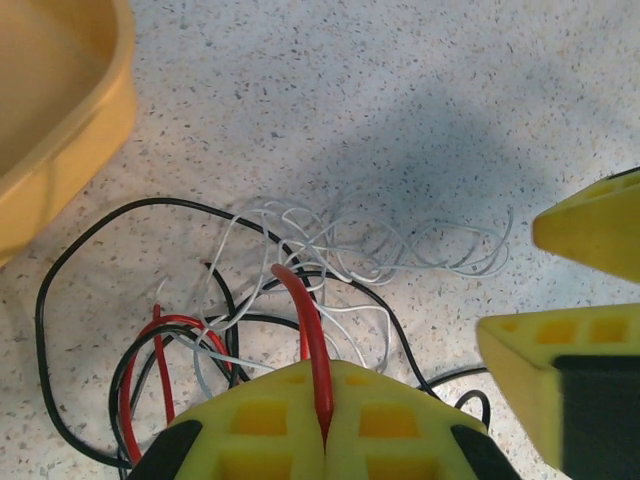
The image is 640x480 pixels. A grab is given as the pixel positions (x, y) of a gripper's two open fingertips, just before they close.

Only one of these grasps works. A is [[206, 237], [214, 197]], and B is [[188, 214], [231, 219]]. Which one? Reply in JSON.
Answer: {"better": "A", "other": "too_narrow"}

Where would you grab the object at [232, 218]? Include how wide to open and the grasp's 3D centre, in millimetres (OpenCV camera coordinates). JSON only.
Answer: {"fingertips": [[216, 246], [219, 191]], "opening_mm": 30, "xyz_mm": [-53, -11, 204]}

